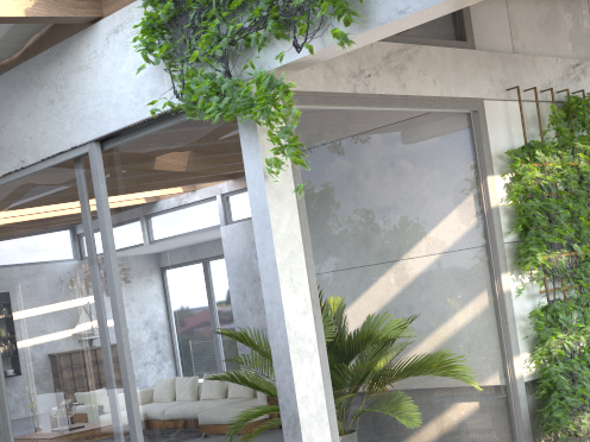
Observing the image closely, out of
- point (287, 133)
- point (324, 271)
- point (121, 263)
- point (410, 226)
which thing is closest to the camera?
point (287, 133)

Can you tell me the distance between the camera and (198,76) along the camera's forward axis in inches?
229

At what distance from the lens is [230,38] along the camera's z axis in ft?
18.0

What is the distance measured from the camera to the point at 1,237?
7.88 m

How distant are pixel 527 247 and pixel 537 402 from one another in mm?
1082

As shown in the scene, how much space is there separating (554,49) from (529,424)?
276 cm

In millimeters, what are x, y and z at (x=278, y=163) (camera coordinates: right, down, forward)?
(-80, -289, 5383)

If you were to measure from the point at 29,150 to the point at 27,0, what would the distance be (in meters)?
1.38

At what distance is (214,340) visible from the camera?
6.20 meters

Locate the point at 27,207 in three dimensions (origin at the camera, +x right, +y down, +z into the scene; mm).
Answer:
(-1890, -92, 7556)

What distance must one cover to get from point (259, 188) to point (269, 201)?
0.30 ft

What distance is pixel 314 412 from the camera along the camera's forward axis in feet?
18.5

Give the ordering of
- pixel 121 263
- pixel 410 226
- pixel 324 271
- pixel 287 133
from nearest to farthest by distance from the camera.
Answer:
1. pixel 287 133
2. pixel 324 271
3. pixel 410 226
4. pixel 121 263

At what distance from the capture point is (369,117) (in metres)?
6.35

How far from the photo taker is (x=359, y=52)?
6291mm

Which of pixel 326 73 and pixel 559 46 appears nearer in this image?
pixel 326 73

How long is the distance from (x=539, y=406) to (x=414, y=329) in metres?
1.40

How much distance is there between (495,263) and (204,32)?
99.0 inches

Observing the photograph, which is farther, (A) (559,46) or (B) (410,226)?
(A) (559,46)

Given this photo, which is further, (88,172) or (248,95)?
(88,172)

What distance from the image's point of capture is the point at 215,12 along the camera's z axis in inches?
223

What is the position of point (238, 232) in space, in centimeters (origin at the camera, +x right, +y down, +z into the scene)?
(-32, 7, 598)

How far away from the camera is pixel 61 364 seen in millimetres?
7367
